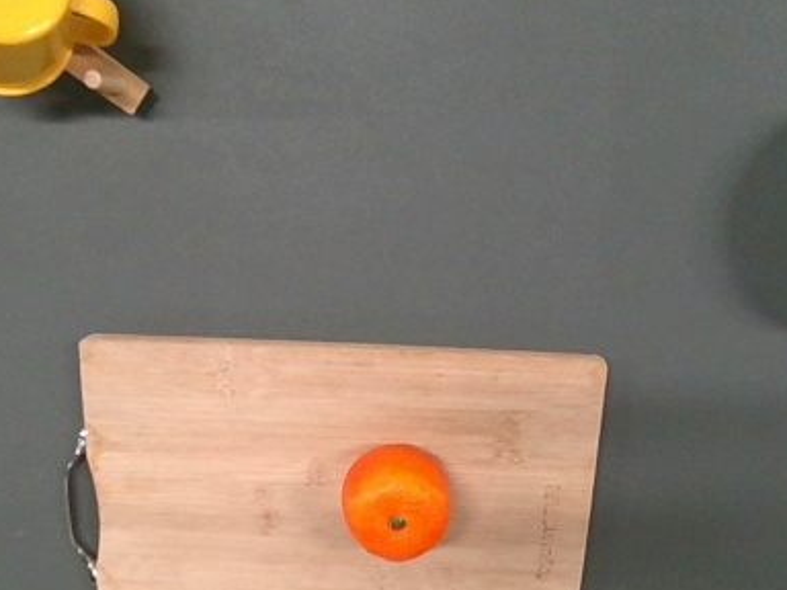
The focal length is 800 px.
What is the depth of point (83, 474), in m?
0.53
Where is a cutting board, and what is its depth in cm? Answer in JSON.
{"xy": [234, 570], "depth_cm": 54.1}
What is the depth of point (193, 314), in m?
0.50
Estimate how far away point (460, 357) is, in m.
0.50
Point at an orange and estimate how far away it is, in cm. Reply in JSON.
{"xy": [394, 488], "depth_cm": 46.1}
